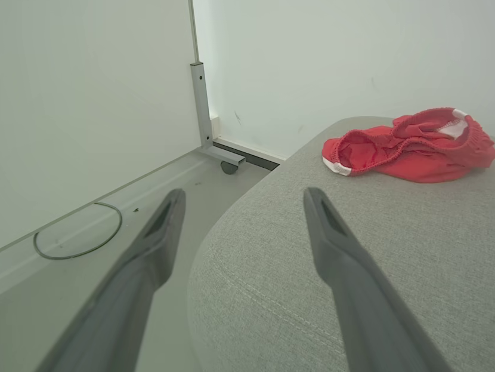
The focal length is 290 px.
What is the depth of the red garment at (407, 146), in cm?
37.3
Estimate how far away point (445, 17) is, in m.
0.587
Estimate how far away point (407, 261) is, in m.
0.280
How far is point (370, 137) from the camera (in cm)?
37.9
